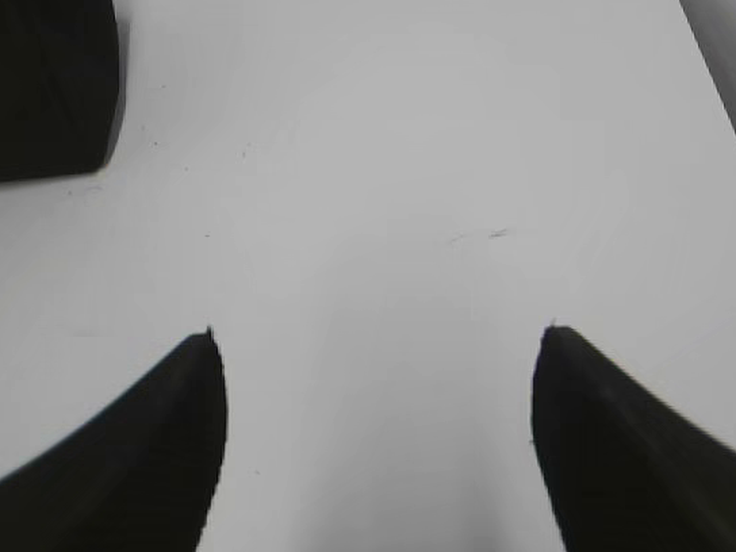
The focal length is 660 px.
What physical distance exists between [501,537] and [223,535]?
4.84 inches

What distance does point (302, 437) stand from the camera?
0.325 metres

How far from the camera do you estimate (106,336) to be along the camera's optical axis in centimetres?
35.3

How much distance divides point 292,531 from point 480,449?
0.309 feet

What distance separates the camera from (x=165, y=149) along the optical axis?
0.420 m

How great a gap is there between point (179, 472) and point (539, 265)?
1.008 feet

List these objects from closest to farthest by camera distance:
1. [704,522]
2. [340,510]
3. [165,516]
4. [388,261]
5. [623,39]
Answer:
[704,522], [165,516], [340,510], [388,261], [623,39]

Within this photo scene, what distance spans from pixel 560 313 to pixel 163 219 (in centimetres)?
23.3

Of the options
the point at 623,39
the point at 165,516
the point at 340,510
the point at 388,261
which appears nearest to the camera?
the point at 165,516

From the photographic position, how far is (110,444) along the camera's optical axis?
8.4 centimetres

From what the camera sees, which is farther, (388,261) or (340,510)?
(388,261)

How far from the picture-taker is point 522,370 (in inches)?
13.53

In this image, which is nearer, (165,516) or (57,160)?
(165,516)

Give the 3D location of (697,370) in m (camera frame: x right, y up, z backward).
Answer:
(0.171, -0.049, -0.344)

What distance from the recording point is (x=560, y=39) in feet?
1.572

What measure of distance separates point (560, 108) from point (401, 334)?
204 mm

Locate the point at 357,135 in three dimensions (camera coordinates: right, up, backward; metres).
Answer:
(-0.007, 0.091, -0.428)

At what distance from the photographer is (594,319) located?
1.177ft

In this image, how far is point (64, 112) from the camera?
1.229ft

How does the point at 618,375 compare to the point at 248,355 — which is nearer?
the point at 618,375

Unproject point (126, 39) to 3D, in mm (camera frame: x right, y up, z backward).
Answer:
(-171, 168, -473)

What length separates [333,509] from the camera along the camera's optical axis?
308mm
